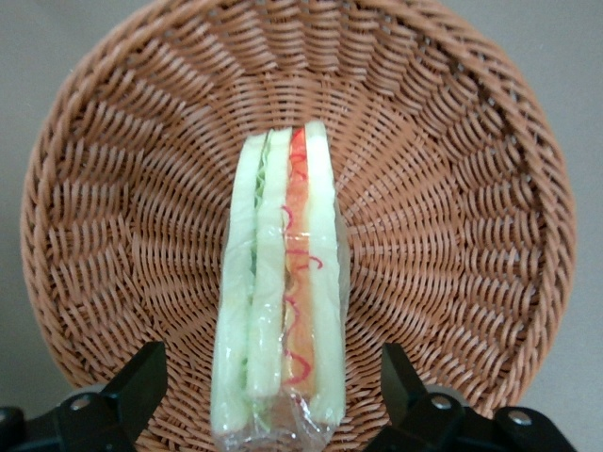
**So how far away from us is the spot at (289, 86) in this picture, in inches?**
8.5 inches

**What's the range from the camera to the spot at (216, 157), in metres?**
0.227 metres

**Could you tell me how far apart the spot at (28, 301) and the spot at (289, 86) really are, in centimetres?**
23.7 centimetres

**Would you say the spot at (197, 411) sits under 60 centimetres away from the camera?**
Yes

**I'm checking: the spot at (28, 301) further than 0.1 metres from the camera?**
Yes

